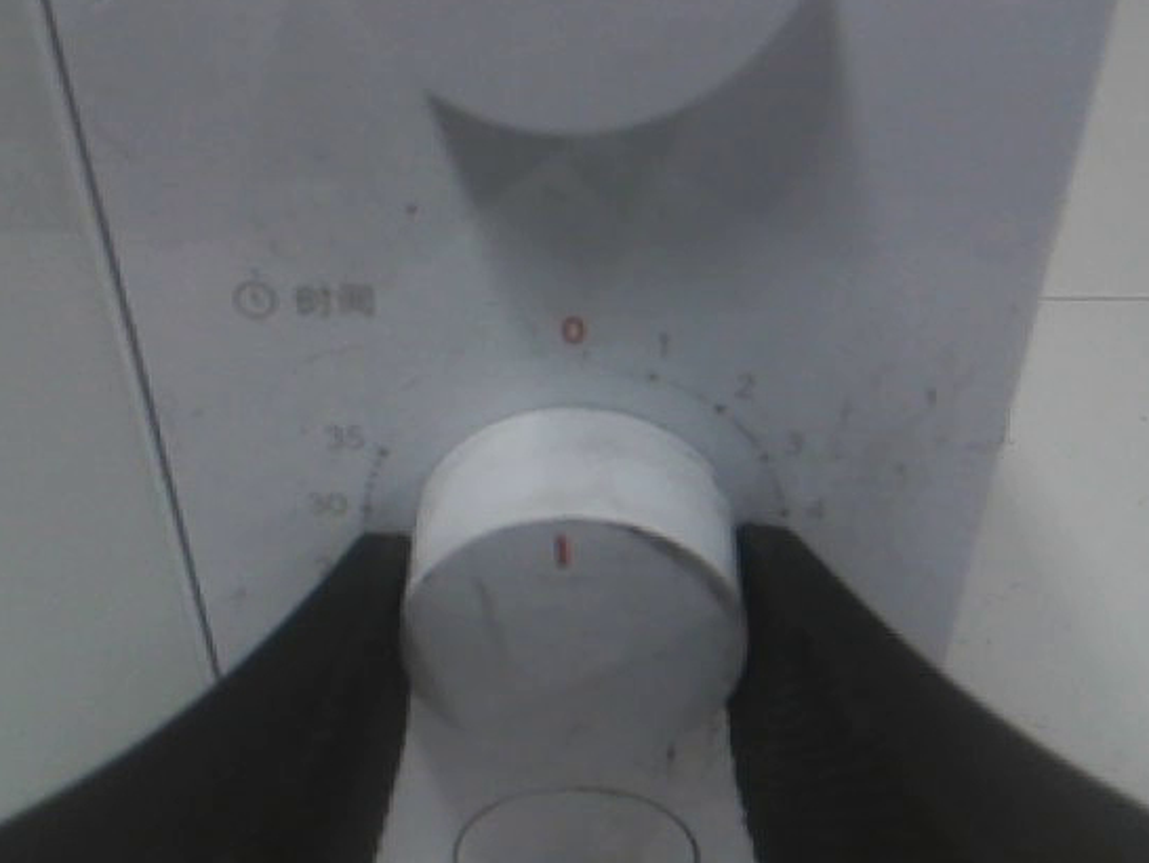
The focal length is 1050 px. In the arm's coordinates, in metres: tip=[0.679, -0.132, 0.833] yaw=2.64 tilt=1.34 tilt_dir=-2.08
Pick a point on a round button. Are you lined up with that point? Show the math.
Round button: at (577, 849)
Going straight down, the gripper lands at: (568, 610)
Gap right in the image ≈ 0.004 m
Gap up in the image ≈ 0.003 m
Image right, in the arm's axes = (cos(yaw), sin(yaw)) = (cos(2.64), sin(2.64)) = (-0.877, 0.481)
Image up, in the arm's axes = (-sin(yaw), cos(yaw)) = (-0.481, -0.877)
Move = gap right × image right + gap up × image up = 0.004 × (-0.877, 0.481) + 0.003 × (-0.481, -0.877) = (-0.005, -0.001) m
Target = tip + move = (0.679, -0.132) + (-0.005, -0.001) = (0.674, -0.133) m
Distance to move = √((-0.005)² + (-0.001)²) = 0.005 m
Lined up (within 0.02 m)? 0.005 < 0.02, so yes
